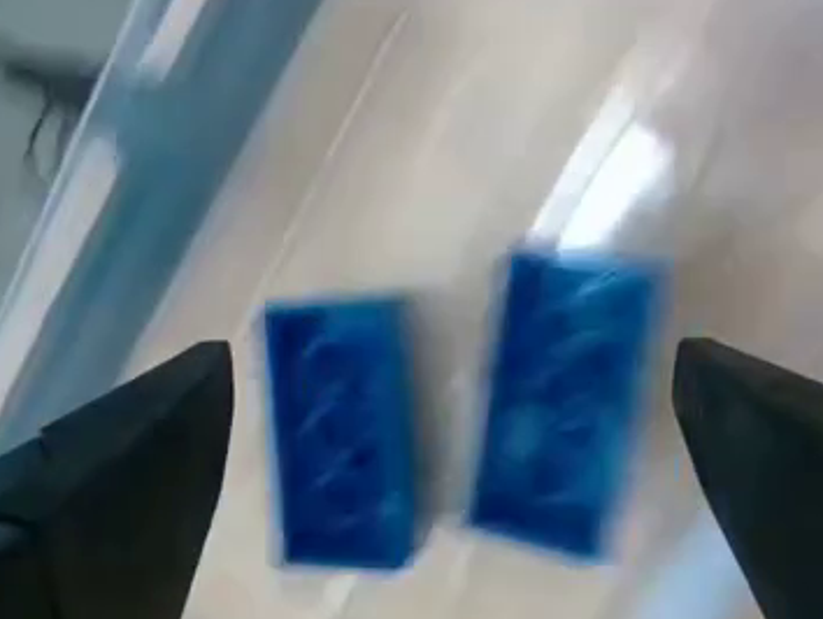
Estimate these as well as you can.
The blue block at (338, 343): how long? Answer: roughly 2.4 inches
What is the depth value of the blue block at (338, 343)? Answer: roughly 7.0 inches
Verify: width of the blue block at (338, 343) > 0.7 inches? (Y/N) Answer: Y
